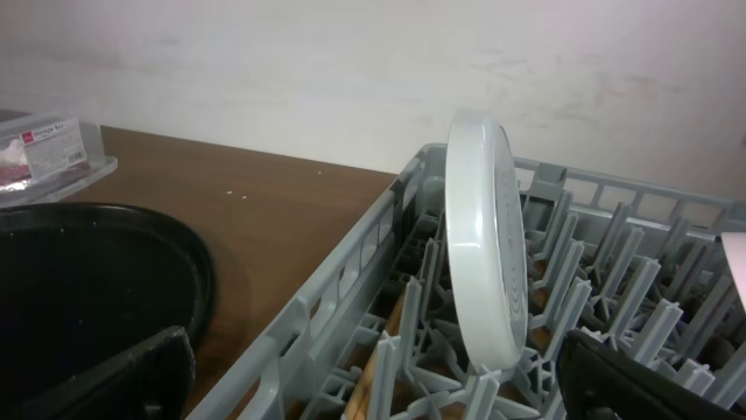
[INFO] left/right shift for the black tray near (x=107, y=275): 25.6cm left
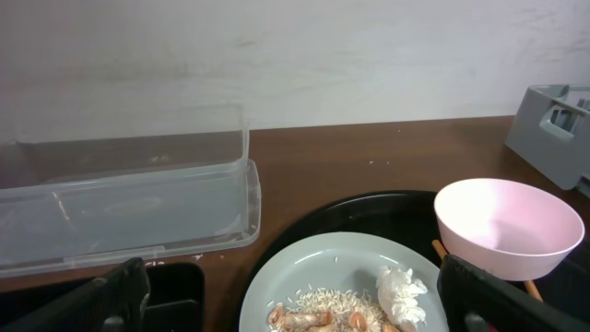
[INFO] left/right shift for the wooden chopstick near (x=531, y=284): 21.1cm right
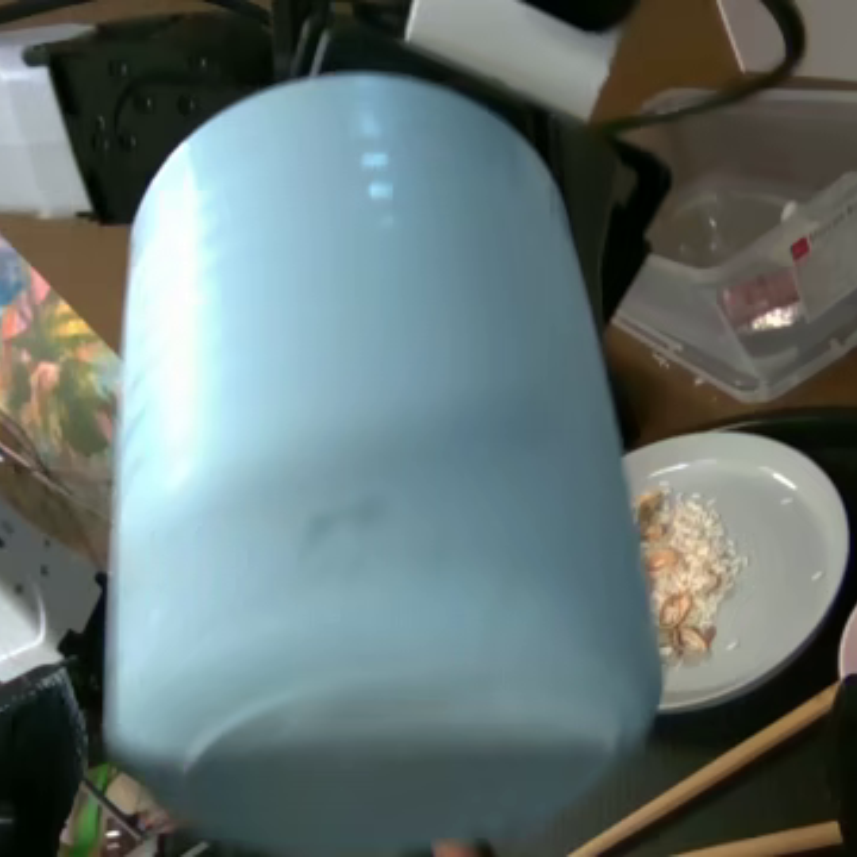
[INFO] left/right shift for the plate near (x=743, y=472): 18.0cm right
